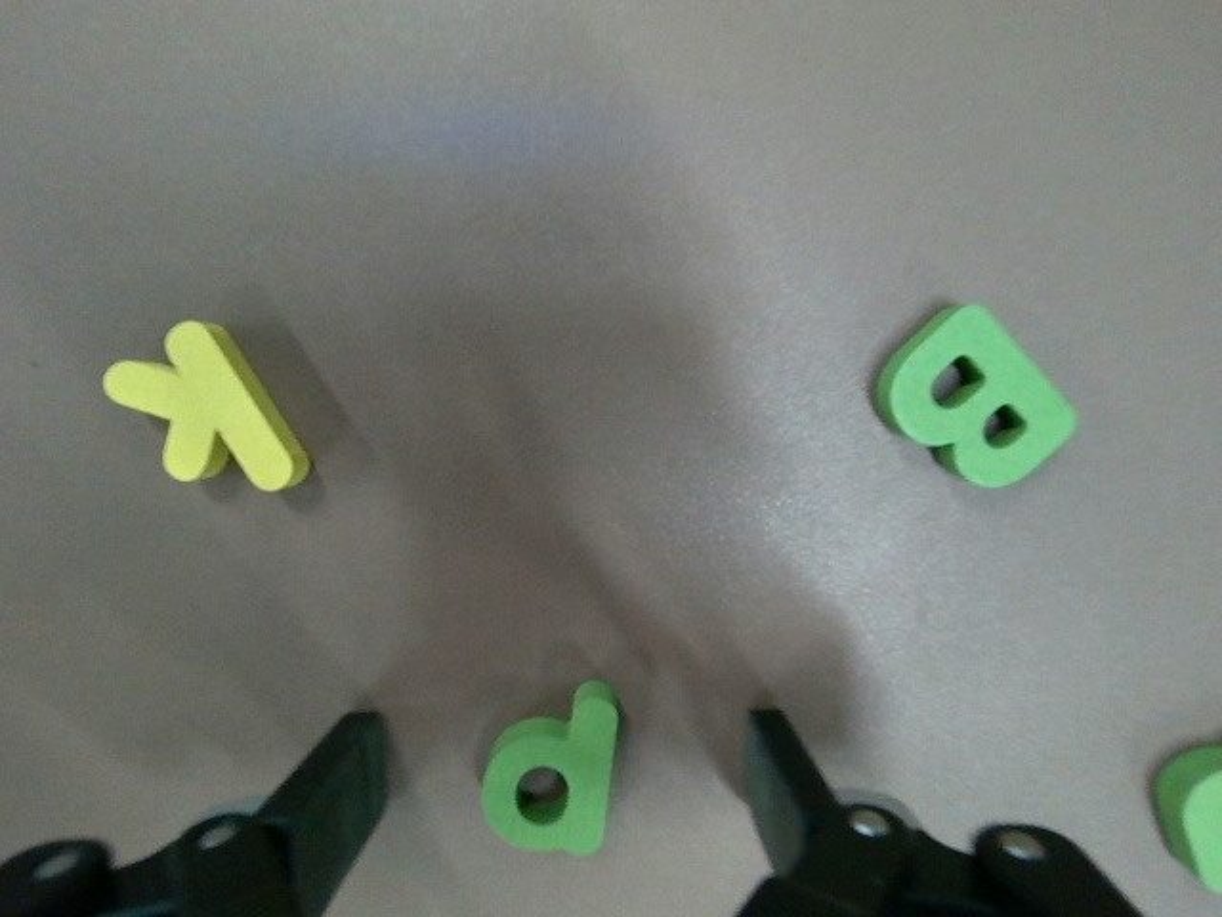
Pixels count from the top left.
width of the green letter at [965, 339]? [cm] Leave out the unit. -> 3.2
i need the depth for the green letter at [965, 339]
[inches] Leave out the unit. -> 5.1
